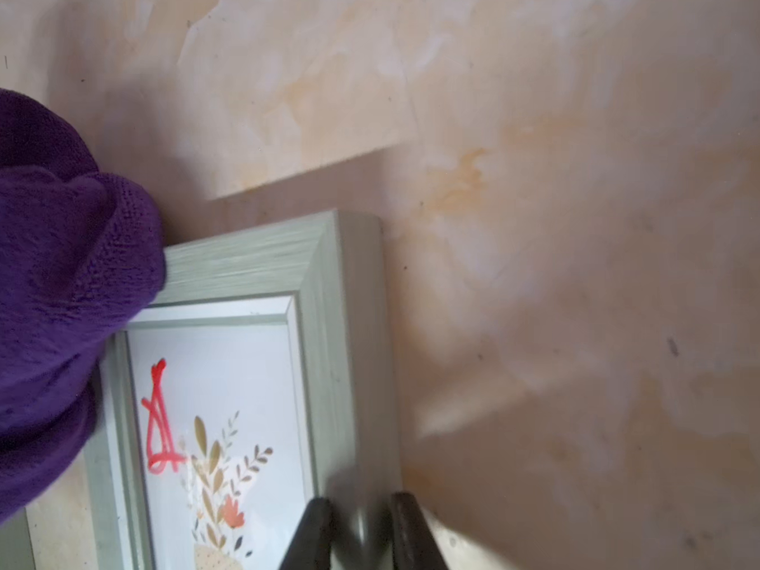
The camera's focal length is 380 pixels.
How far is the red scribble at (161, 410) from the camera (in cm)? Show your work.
True size ≈ 3.8 cm
Edge pixels: (157, 363), (167, 462)
Size in the image = √((167 − 157)² + (462 − 363)²) = 100 px
Depth = focal length × true size / size in the image = 380 × 3.8 / 100 = 14.4 cm
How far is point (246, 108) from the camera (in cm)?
12.3
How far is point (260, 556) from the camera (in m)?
0.127
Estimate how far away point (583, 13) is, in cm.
7.5
